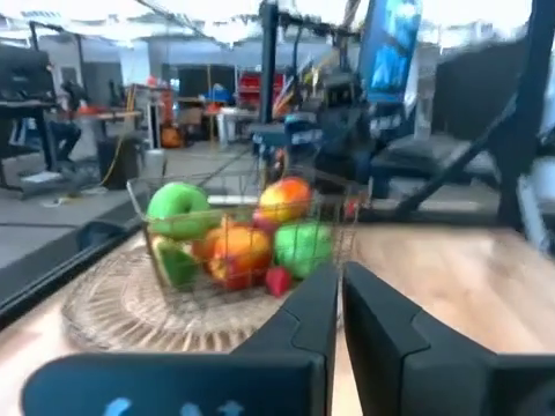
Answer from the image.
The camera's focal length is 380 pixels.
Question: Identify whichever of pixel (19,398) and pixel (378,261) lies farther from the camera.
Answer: That's pixel (378,261).

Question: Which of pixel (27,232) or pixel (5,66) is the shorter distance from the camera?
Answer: Pixel (27,232).

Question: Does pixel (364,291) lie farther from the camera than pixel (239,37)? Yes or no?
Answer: no

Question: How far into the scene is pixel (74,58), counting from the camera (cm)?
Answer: 414 cm from the camera.

